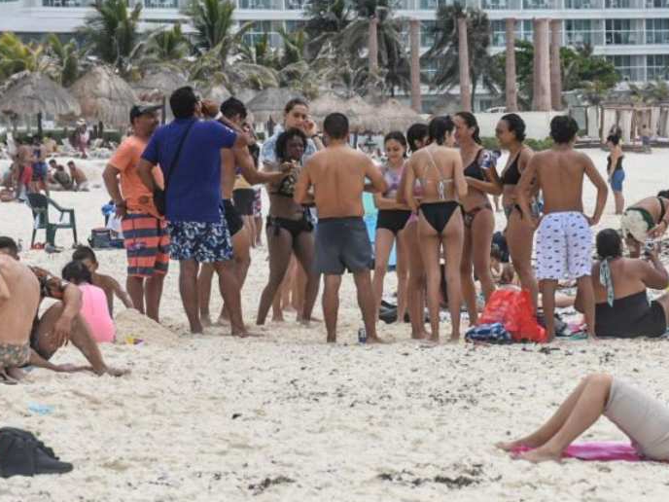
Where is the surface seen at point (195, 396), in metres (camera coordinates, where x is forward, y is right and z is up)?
(14.89, -0.66, -0.70)

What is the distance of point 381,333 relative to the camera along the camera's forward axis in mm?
20092

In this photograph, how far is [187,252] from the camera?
61.5 feet

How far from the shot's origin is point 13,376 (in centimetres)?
1478

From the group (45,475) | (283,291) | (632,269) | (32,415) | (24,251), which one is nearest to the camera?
(45,475)

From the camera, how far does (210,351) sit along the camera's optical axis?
17942 millimetres

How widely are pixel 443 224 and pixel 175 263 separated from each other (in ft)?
41.8

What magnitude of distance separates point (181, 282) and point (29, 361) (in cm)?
387

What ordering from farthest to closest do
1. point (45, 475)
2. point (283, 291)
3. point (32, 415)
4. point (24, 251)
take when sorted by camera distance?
1. point (24, 251)
2. point (283, 291)
3. point (32, 415)
4. point (45, 475)

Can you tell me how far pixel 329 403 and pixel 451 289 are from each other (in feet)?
13.7

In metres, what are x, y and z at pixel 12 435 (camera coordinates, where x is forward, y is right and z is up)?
(11.44, -1.19, -0.68)

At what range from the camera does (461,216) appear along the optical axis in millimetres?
18668

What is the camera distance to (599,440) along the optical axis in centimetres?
1285

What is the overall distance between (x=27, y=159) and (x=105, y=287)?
2947 cm

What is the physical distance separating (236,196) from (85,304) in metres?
4.65

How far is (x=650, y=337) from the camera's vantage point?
18.1 meters

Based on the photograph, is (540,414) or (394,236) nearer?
(540,414)

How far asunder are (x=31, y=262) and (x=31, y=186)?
18.9m

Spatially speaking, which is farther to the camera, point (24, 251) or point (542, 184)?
point (24, 251)

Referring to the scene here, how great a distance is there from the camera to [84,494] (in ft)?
35.6

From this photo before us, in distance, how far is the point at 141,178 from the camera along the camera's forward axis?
1873cm

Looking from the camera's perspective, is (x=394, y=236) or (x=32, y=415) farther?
(x=394, y=236)

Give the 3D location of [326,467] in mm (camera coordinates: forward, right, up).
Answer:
(11898, -32, -829)
